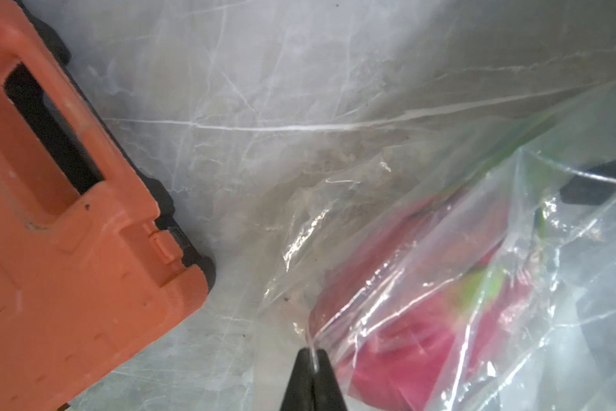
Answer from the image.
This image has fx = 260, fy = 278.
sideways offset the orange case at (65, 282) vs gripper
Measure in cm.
For the orange case: 14.3cm to the left.

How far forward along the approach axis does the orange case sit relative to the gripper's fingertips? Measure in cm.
Close to 5.9cm.

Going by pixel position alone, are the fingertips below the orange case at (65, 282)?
Yes.

